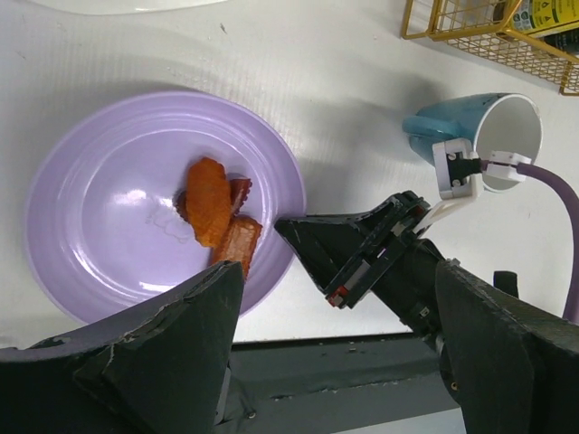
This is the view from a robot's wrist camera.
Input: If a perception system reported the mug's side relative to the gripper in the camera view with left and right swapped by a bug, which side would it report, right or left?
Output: left
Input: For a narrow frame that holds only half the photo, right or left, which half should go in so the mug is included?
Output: right
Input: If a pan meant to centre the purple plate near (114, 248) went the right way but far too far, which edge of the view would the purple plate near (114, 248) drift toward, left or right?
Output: right
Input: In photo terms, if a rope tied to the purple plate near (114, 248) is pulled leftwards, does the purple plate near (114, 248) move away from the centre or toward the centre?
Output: away from the centre
